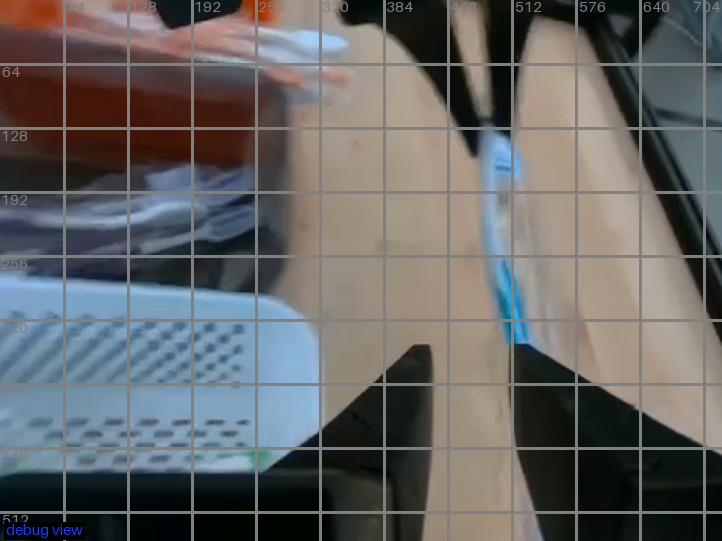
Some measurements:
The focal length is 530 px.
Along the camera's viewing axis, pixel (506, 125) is 18.8 centimetres out.
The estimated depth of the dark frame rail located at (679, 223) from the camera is 39.2 centimetres.
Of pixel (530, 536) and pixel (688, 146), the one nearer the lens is pixel (530, 536).
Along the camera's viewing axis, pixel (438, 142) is 39.6 centimetres out.
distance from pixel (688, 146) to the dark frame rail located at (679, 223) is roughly 190.7 centimetres
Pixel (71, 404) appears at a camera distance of 24.8 centimetres.
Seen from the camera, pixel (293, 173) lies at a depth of 35.2 centimetres.
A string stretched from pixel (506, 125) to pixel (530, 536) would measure 20.3 centimetres.
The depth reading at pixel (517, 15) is 15.8 centimetres.
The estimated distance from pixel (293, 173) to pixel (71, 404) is 18.3 centimetres.
